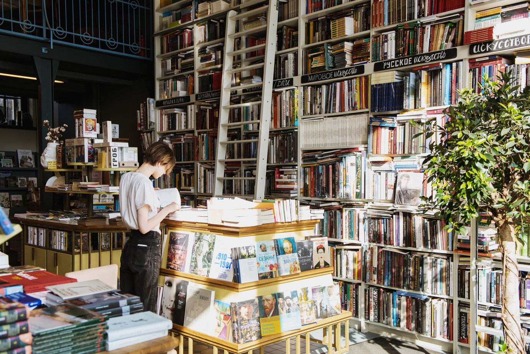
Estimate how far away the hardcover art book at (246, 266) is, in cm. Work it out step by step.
Edges: (242, 246), (246, 282)
True span ≈ 21.8 cm
Span in the image = √((246 - 242)² + (282 - 246)²) = 36 px
Focal length ≈ 460 px
Depth = focal length · true span / span in the image = 460 · 21.8 / 36 = 278.6 cm
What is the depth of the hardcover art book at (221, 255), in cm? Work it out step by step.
Edges: (227, 236), (219, 279)
True span ≈ 27.0 cm
Span in the image = √((227 - 219)² + (279 - 236)²) = 44 px
Depth = focal length · true span / span in the image = 460 · 27.0 / 44 = 282.3 cm
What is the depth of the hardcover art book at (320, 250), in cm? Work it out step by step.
Edges: (319, 236), (322, 268)
True span ≈ 21.9 cm
Span in the image = √((322 - 319)² + (268 - 236)²) = 32 px
Depth = focal length · true span / span in the image = 460 · 21.9 / 32 = 314.8 cm
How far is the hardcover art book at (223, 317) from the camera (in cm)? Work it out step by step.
Edges: (222, 301), (223, 339)
True span ≈ 22.4 cm
Span in the image = √((223 - 222)² + (339 - 301)²) = 38 px
Depth = focal length · true span / span in the image = 460 · 22.4 / 38 = 271.2 cm
